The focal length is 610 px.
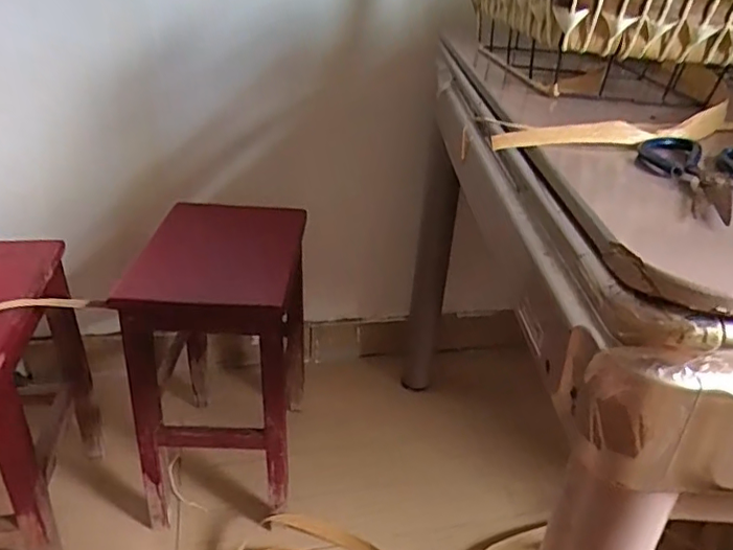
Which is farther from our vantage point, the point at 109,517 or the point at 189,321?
the point at 109,517

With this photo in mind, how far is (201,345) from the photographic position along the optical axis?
1205 mm

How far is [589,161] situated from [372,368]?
934 millimetres

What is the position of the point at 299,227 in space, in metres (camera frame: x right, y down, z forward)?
(-0.119, -0.085, 1.090)

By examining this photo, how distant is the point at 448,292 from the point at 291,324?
44.2 centimetres

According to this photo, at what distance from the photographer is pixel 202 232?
113.2cm

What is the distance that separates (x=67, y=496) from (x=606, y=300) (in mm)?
1091

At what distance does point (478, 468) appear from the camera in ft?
4.19

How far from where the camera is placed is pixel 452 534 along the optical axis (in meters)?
1.05

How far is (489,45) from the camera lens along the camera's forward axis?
2.844 ft

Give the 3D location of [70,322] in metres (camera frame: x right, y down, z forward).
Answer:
(-0.494, 0.080, 1.033)

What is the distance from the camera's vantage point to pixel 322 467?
1.26m

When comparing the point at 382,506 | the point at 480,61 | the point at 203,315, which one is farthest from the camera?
the point at 382,506

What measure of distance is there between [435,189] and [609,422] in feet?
3.44

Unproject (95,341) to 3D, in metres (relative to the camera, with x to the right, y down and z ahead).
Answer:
(-0.593, 0.146, 1.353)

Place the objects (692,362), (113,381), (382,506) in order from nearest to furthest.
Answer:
(692,362)
(382,506)
(113,381)

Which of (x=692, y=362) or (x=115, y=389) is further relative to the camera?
(x=115, y=389)

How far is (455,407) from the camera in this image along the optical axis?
1.39 metres

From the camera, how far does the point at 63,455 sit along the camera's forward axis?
1.16m

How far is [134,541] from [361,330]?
640 mm

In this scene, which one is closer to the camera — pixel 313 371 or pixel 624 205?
pixel 624 205

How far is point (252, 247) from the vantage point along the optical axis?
3.726 feet

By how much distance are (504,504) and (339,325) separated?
0.54 m
